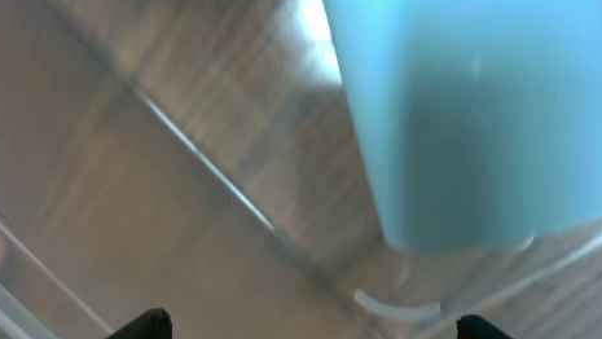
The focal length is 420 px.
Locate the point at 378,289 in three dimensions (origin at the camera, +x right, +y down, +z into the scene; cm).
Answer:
(3.6, 5.5, 19.0)

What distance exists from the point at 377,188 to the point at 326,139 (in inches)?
1.14

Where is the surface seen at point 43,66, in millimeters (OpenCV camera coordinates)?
(-123, -49, 206)

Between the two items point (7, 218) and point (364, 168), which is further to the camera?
point (7, 218)

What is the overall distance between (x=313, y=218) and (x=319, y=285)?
3.6 cm

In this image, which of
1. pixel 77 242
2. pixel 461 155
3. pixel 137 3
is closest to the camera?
pixel 461 155

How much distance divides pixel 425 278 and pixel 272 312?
8.2 centimetres

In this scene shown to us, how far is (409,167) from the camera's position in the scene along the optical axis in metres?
0.161

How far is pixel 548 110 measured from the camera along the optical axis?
0.454 ft

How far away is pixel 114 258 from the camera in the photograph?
0.238m

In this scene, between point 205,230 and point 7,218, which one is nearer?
point 205,230

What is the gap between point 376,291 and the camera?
0.191 m

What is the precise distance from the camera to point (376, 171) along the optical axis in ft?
0.554

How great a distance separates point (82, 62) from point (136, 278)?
0.118 meters

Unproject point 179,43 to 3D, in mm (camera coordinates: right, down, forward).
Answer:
(-51, -52, 178)

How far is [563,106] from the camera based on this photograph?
5.37 inches

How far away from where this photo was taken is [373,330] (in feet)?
0.655

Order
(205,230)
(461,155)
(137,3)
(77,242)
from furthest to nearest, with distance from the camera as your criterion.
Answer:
(77,242) → (205,230) → (137,3) → (461,155)

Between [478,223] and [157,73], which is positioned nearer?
[478,223]

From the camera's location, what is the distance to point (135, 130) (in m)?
0.201

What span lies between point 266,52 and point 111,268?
0.158 meters

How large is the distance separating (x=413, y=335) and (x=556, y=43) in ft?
0.450

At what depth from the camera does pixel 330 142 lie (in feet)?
0.566
